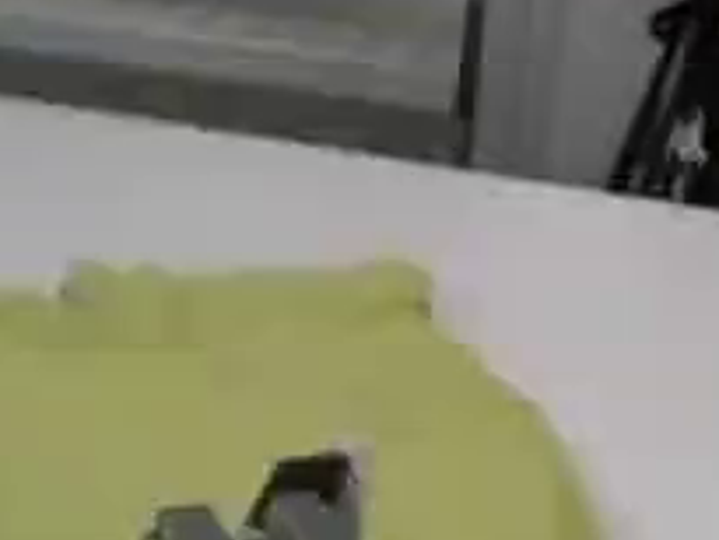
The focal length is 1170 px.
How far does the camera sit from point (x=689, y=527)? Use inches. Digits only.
15.0
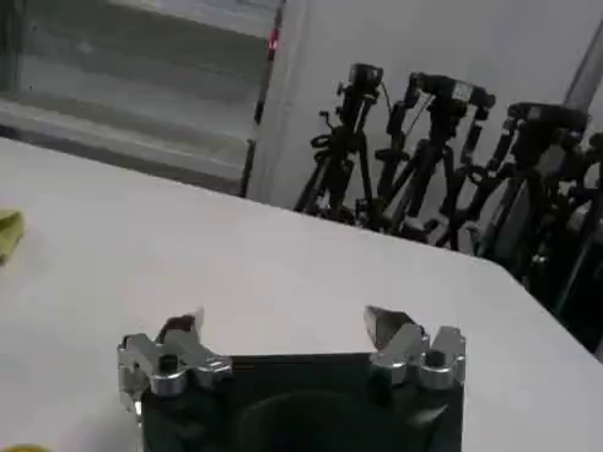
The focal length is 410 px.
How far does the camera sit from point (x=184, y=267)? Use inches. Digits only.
15.5
